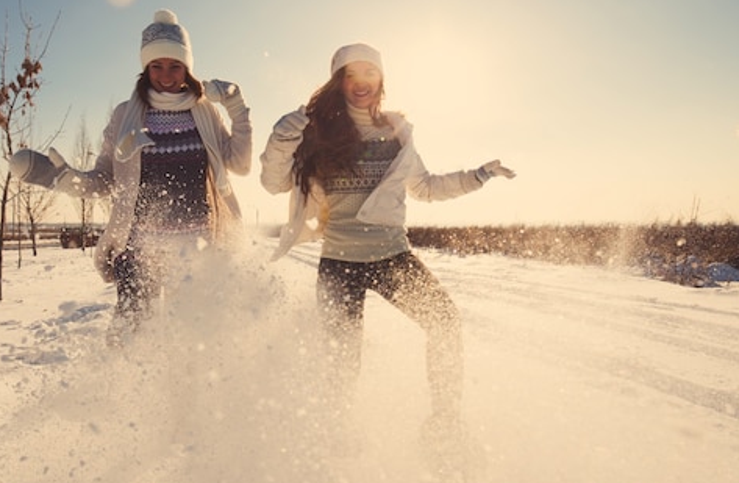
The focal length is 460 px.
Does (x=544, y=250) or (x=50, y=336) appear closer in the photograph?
(x=50, y=336)

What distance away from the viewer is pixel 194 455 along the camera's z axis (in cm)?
210

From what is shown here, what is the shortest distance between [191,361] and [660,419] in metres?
2.64

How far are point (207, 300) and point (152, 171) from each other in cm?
75

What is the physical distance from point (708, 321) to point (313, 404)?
5.54 meters

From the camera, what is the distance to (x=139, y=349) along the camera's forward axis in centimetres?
238

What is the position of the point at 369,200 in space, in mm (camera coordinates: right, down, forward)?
(-2, -201, 2299)

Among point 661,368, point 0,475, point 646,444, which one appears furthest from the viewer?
point 661,368

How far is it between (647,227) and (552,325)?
50.2ft

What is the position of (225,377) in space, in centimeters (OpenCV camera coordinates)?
(-83, 78, 261)

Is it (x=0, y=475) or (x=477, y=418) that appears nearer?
(x=0, y=475)

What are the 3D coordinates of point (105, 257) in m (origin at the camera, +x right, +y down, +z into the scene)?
(-1.45, 0.09, 2.49)

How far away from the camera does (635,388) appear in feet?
10.5

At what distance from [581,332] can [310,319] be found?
3.34m

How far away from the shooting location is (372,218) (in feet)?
7.56

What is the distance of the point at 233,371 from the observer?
267cm

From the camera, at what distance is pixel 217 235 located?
249 centimetres

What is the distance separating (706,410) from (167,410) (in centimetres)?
315

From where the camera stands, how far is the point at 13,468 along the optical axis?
1.94 meters

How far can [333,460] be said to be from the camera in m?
2.09

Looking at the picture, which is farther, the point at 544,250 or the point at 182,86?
the point at 544,250

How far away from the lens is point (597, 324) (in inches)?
212

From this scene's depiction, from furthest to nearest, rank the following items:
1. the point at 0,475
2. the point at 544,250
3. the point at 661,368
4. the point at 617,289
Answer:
the point at 544,250 > the point at 617,289 > the point at 661,368 > the point at 0,475
